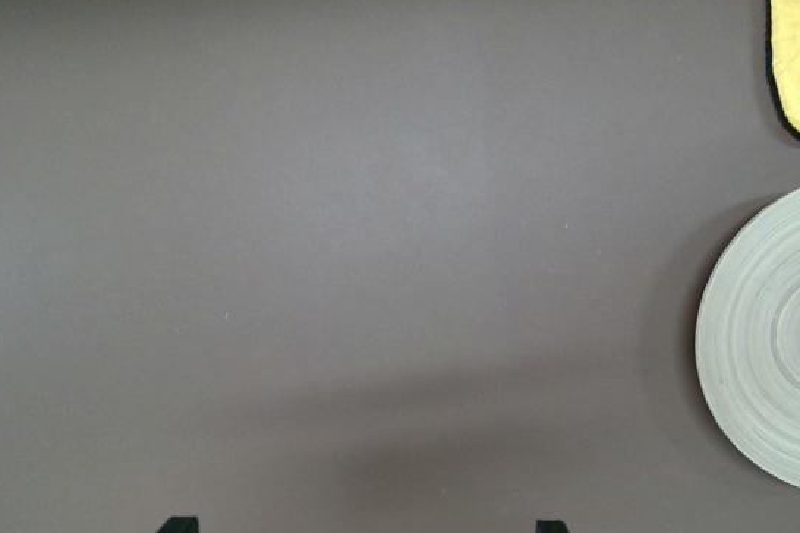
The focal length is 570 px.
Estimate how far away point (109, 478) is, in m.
0.59
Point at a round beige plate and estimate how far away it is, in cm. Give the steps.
Position in the image: (784, 318)
Endpoints: (783, 198), (783, 479)
Apparent size = 479 − 198 = 281 px
True size ≈ 26.4 cm
Depth = focal length × true size ÷ apparent size = 570 × 26.4 ÷ 281 = 53.6 cm
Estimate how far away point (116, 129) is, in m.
0.55
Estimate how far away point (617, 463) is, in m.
0.56
